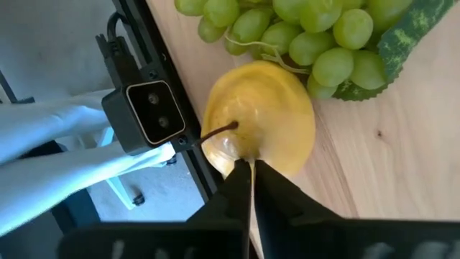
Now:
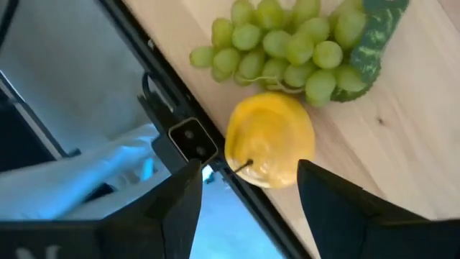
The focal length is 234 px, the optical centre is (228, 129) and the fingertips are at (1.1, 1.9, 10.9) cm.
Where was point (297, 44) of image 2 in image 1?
[322, 1]
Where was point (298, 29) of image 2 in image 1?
out of view
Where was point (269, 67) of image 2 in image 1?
[272, 33]
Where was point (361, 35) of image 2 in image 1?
[403, 13]
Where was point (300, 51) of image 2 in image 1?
[322, 11]
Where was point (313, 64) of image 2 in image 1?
[331, 37]
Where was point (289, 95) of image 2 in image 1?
[288, 71]
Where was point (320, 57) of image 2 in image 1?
[345, 28]
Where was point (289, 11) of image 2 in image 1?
out of view
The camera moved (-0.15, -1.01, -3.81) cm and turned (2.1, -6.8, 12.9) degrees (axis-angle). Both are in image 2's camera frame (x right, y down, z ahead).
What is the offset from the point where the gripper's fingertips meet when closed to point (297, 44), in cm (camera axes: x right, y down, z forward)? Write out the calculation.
In image 1: (322, 1)
Lens distortion: small
Without the rotation = (322, 1) rotated by (-2.1, 6.8, -12.9) degrees = (322, -15)
Shift in y = -15 − 44 = -59 px
Pixels from centre = -15 − 129 = -144 px
Depth = (focal length × move down − pixels from centre × move ahead) / shift = (234 × (-1.01) − (-144) × (-3.81)) / (-59) = (-236.34 − 548.64) / (-59) = -784.98 / (-59) = 13.3 cm
Right of the camera = (x − centre x) × depth / focal length = (297 − 228) × 13.3 / 234 = 3.9 cm
Down from the camera = (y − centre y) × depth / focal length = (44 − 129) × 13.3 / 234 = -4.8 cm
Offset = (right, down, depth) − fingertips = (3.9, -4.8, 13.3) − (1.1, 1.9, 10.9) = (2.8, -6.7, 2.4) cm
Between the fingers? no
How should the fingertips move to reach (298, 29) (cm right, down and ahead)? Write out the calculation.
In image 1: out of view, so can't triangulate
Depth by eye ≈ 14.7 cm
Right of the camera = (x − centre x) × depth / focal length = (298 − 228) × 14.7 / 234 = 4.4 cm
Down from the camera = (y − centre y) × depth / focal length = (29 − 129) × 14.7 / 234 = -6.3 cm
Offset = (right, down, depth) − fingertips = (4.4, -6.3, 14.7) − (1.1, 1.9, 10.9) = (3.3, -8.2, 3.8) cm
Between the fingers? no
